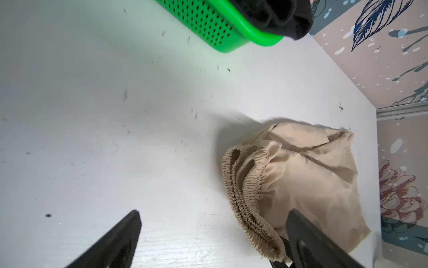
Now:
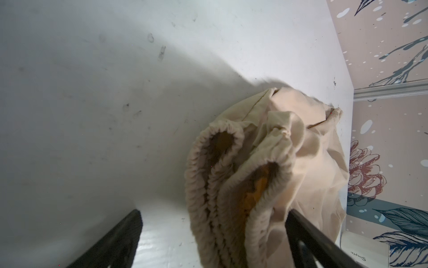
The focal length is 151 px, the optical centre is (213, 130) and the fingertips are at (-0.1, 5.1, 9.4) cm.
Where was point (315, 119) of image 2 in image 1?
[317, 141]
